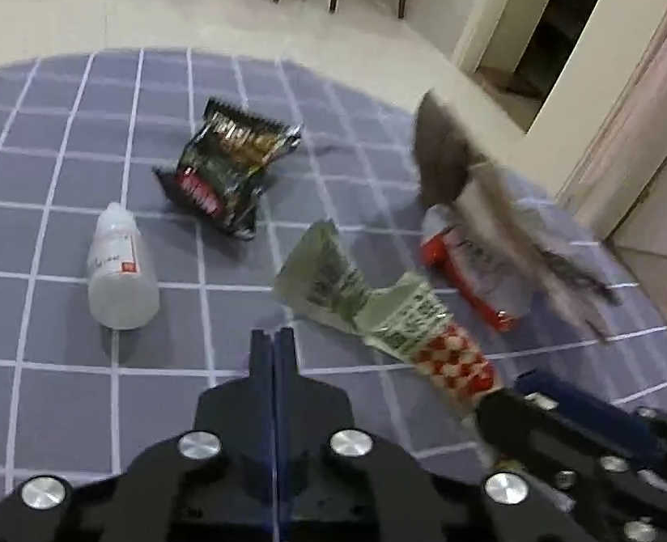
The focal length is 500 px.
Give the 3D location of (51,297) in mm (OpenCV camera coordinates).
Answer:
(-102, 12, 162)

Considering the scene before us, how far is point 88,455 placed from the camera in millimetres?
133

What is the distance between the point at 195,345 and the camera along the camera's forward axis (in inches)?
6.85

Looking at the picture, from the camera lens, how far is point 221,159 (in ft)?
0.747

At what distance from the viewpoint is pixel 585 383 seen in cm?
23.3

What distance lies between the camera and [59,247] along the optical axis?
0.583 ft

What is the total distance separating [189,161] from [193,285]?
0.063 meters

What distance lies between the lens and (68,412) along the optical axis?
0.138 metres

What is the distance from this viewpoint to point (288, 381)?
4.02 inches

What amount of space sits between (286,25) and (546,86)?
5.961 feet

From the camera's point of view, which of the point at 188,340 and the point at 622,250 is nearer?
the point at 188,340

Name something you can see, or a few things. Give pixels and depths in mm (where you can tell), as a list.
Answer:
- black packet [230, 165]: 228 mm
- clear bottle [121, 274]

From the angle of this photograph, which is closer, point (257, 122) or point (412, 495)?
point (412, 495)

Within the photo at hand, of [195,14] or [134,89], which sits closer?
[134,89]

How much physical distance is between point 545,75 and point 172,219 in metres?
3.423

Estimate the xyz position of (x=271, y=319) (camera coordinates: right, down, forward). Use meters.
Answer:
(-0.024, 0.019, 0.195)

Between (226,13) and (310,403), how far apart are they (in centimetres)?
247.8

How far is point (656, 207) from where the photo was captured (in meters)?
1.754
